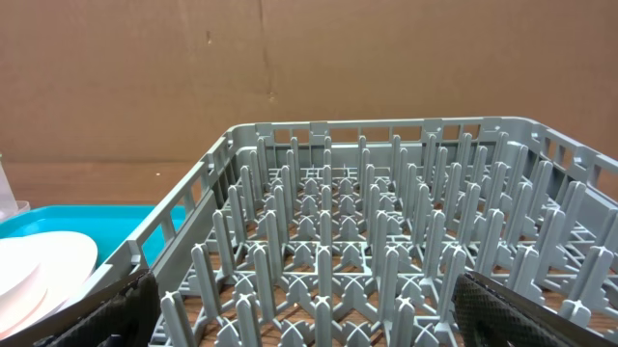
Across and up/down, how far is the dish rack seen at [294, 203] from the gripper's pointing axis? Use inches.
left 0.7, down 6.6
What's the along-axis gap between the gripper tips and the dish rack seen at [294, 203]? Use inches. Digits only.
13.2
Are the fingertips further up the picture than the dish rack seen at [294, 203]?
no
